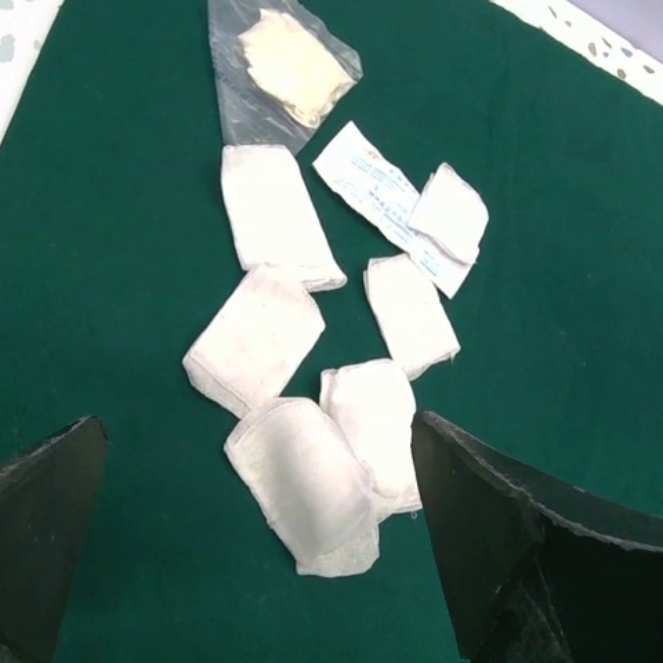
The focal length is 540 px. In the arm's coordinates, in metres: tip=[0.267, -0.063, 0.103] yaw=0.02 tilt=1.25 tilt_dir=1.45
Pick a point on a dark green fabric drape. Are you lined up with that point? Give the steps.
Dark green fabric drape: at (584, 314)
Spot straight below the gripper: (181, 468)
Error right in the picture ≈ 0.272 m
Error up in the picture ≈ 0.118 m
Picture right, in the arm's axes = (cos(yaw), sin(yaw)) = (cos(0.02), sin(0.02)) = (1.000, 0.020)
Picture up, in the arm's axes = (-sin(yaw), cos(yaw)) = (-0.020, 1.000)
Move = error right × picture right + error up × picture up = 0.272 × (1.000, 0.020) + 0.118 × (-0.020, 1.000) = (0.270, 0.123) m
New position = tip + move = (0.267, -0.063) + (0.270, 0.123) = (0.537, 0.060) m
Length of the move = √(0.270² + 0.123²) = 0.297 m
Lined up (within 0.02 m)? 0.297 ≥ 0.02, so no
